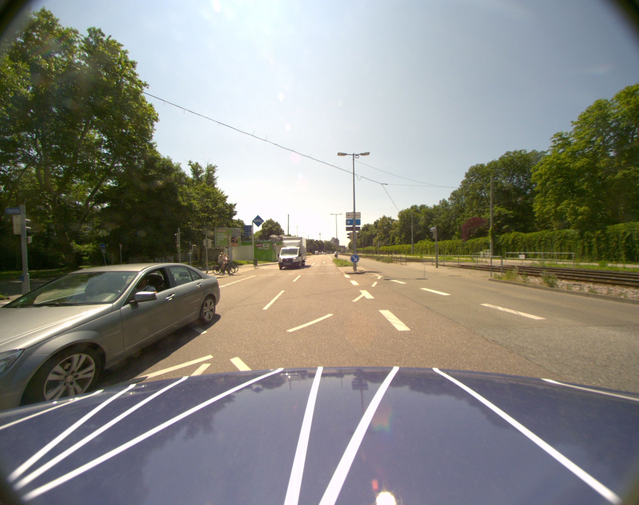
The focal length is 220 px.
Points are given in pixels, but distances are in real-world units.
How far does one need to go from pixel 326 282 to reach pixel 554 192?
961 inches

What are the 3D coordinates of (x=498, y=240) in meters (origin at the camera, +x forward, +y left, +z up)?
(27.98, -22.16, 1.88)

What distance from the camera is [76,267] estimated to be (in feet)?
78.1

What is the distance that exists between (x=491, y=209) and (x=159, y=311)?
41217 millimetres

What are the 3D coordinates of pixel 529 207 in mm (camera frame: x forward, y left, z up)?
(31345, -29125, 6704)

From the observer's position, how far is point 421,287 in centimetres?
986

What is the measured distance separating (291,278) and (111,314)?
11.6 metres

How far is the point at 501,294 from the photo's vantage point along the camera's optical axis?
26.2 feet

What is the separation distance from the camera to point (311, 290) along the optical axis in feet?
32.2

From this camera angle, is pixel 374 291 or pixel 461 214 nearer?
pixel 374 291

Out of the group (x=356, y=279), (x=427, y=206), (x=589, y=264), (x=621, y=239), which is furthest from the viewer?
(x=427, y=206)

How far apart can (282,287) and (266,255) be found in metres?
32.1

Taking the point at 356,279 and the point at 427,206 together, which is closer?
the point at 356,279

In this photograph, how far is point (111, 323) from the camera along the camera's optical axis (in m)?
2.88

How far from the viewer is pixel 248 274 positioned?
19.0 m

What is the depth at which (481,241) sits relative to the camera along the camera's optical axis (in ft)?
101

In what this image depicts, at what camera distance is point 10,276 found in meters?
20.4

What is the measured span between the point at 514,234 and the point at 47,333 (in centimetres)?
3434

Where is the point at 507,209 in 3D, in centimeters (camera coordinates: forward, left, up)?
(3155, -2623, 642)

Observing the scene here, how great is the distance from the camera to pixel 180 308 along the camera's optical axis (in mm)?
4092

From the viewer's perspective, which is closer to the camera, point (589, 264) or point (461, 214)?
point (589, 264)

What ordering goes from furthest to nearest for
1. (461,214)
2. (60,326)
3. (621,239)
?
1. (461,214)
2. (621,239)
3. (60,326)

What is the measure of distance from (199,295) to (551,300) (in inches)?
400
